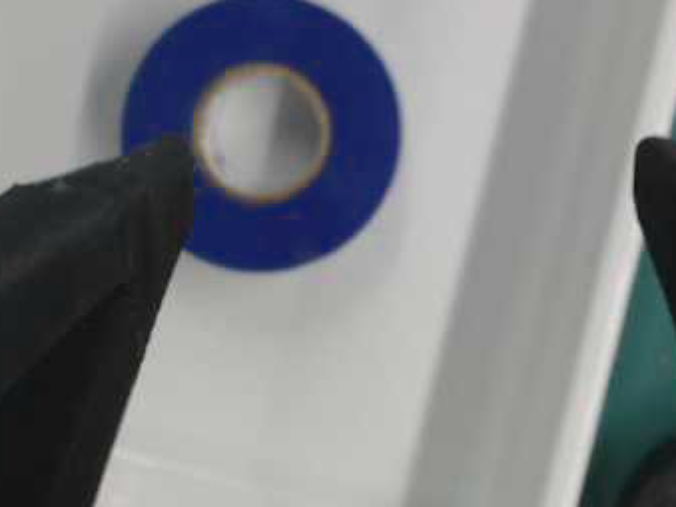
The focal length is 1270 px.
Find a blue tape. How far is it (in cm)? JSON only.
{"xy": [351, 150], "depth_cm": 33.9}
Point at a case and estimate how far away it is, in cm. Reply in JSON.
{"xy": [657, 44], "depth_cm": 32.1}
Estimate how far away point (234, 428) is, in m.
0.360
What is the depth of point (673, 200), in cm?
14.9
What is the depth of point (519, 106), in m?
0.360
